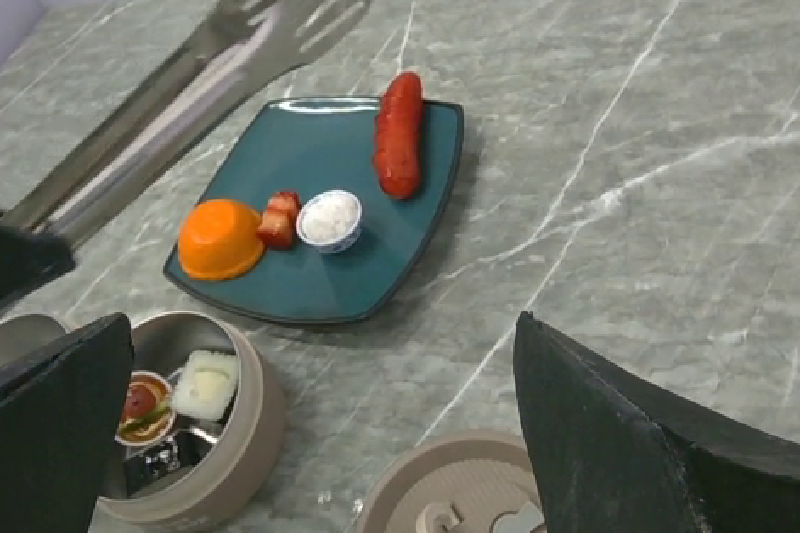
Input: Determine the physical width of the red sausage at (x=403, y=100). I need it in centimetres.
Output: Around 2.7 cm, I'd say.
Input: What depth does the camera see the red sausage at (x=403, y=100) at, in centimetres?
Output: The depth is 43.9 cm.
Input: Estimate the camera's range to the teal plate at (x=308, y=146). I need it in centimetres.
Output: It's about 49.0 cm away.
